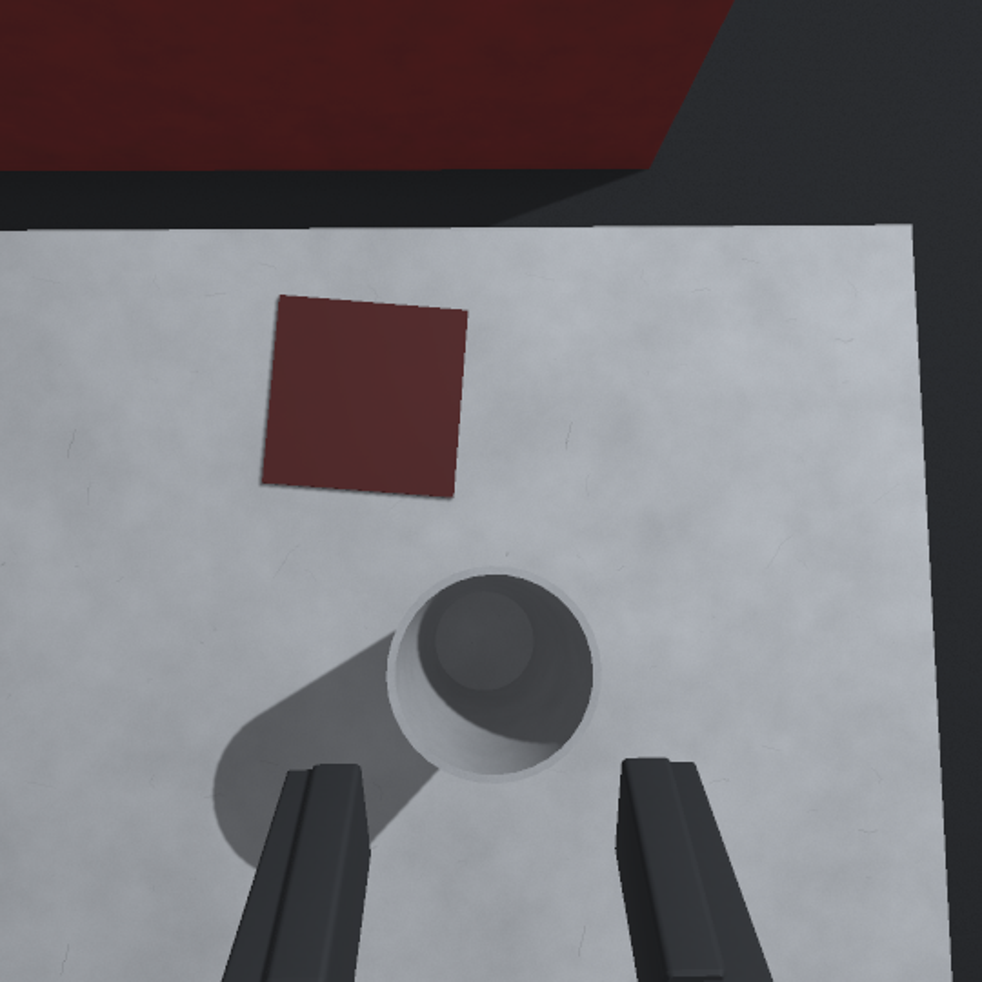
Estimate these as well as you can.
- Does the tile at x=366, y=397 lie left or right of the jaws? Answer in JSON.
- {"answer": "left"}
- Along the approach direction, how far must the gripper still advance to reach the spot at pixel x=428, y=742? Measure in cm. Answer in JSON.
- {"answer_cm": 13.6}
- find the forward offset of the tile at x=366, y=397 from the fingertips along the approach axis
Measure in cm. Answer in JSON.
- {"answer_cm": 30.1}
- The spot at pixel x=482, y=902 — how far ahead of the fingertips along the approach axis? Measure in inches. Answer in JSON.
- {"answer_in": 7.0}
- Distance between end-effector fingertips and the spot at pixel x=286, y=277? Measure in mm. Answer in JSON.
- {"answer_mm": 348}
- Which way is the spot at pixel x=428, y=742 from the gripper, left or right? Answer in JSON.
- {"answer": "left"}
